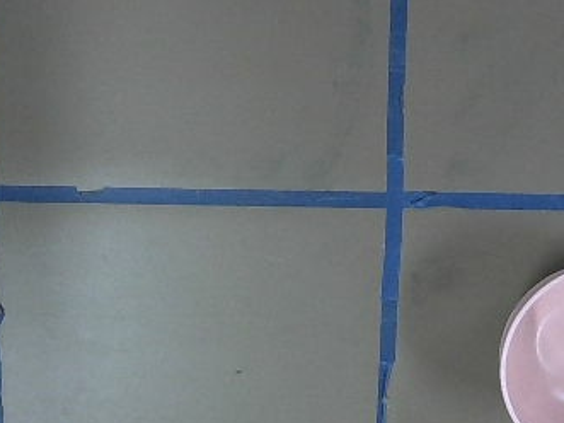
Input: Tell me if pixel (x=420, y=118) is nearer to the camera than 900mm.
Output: yes
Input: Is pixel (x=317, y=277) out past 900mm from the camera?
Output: no
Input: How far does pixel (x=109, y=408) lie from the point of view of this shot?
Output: about 497mm
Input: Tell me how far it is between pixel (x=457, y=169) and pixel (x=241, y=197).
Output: about 131mm
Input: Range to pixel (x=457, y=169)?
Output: about 470mm
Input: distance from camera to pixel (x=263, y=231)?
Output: about 479mm
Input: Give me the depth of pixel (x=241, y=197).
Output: about 477mm
